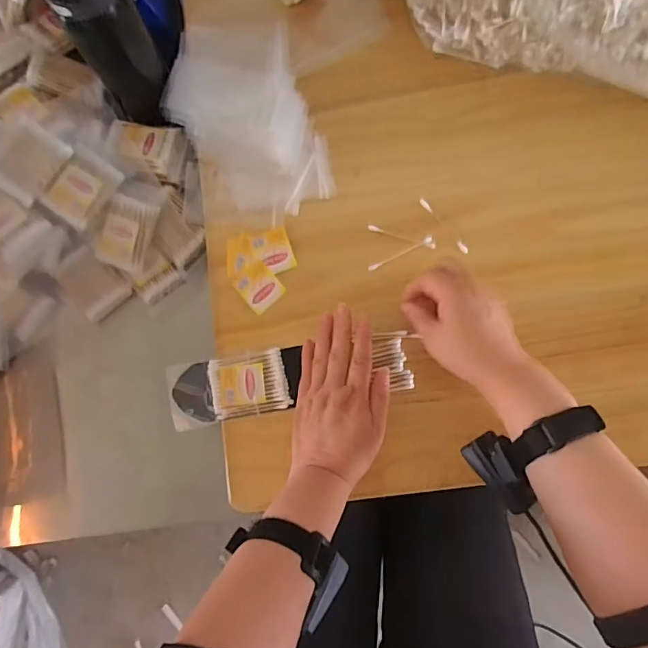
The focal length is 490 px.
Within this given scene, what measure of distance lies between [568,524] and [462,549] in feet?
0.511

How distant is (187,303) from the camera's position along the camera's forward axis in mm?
561

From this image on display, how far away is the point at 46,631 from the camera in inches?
35.12

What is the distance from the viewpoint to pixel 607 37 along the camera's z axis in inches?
17.55

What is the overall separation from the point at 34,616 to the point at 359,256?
0.933 meters

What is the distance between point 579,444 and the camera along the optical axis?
1.152ft

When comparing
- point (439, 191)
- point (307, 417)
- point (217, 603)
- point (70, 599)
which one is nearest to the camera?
point (217, 603)

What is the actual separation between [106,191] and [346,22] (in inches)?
12.13

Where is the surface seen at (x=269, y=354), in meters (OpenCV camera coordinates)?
(-0.053, 0.034, 0.493)

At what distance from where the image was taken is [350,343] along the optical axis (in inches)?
18.36

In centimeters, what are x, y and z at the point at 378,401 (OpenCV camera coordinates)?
(5.2, 7.4, 45.3)

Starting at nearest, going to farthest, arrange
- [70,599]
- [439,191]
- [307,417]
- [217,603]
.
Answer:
[217,603], [307,417], [439,191], [70,599]

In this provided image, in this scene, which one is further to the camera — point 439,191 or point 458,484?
point 439,191

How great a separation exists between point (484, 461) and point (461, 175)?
0.951 ft

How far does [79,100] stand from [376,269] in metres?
0.353

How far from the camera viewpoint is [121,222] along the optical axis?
0.538 meters

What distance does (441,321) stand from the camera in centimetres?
43.2

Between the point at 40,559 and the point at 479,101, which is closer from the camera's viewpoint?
the point at 479,101

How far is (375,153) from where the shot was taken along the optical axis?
0.531 m

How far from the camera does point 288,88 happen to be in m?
0.531

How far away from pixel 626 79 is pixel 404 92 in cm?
20.7

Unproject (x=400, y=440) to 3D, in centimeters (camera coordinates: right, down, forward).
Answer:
(7.6, 11.7, 47.6)

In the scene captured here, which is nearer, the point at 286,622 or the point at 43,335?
the point at 286,622
